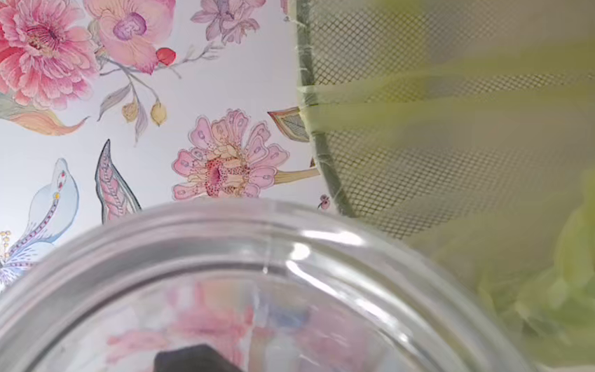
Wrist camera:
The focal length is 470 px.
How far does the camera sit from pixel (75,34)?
0.479m
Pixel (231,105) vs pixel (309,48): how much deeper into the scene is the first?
0.266m
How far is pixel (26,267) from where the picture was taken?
0.523m
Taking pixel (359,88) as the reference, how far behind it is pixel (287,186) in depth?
0.315m
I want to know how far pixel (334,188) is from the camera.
0.300m
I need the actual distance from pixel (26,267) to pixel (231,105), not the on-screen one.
0.304m
